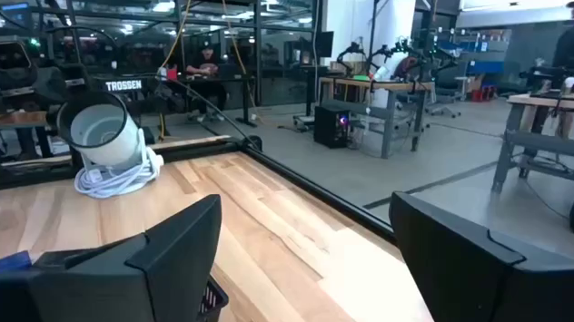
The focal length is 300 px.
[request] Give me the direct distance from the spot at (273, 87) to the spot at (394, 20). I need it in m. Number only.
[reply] 1.94
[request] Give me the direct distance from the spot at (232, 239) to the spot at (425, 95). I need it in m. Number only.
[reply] 3.68
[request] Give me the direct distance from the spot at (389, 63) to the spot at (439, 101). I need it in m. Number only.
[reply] 2.22
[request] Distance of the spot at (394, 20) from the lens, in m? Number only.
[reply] 3.94
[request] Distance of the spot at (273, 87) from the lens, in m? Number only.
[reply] 4.66
